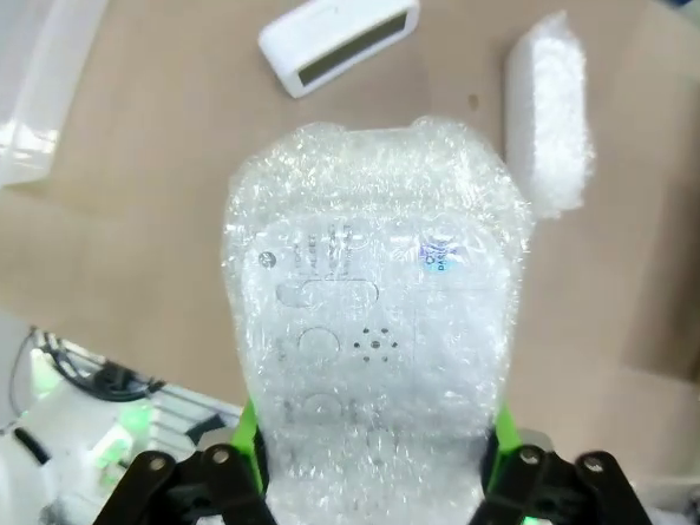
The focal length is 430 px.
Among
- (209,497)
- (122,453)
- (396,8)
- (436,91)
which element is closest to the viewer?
(209,497)

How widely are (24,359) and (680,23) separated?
1.084 m

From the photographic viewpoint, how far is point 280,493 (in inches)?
4.65

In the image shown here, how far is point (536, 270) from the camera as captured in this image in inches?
15.56

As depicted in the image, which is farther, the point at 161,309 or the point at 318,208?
the point at 161,309

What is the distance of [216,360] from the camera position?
411 mm

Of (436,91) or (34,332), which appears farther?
(34,332)

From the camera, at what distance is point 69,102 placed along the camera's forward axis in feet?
1.252

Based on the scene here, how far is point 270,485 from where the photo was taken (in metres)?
0.117

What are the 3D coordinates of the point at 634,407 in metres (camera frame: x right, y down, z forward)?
(0.336, 0.170, 0.406)

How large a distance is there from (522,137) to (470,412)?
296 millimetres

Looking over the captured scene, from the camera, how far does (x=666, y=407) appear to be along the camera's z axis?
40.6 centimetres

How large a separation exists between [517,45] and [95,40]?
0.446 meters

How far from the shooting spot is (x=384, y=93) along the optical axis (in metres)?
0.382

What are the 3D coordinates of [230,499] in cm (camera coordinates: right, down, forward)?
(-2.6, 5.2, 8.2)

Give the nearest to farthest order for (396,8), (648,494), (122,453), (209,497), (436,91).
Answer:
(209,497) < (396,8) < (436,91) < (122,453) < (648,494)

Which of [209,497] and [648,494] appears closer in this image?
[209,497]

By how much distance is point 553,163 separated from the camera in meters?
0.309

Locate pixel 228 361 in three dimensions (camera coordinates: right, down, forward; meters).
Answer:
(-0.122, 0.099, 0.411)

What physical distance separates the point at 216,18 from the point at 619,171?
447 mm

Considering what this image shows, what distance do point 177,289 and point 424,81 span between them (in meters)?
0.315

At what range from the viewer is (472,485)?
0.114m

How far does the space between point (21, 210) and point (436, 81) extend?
1.586 feet
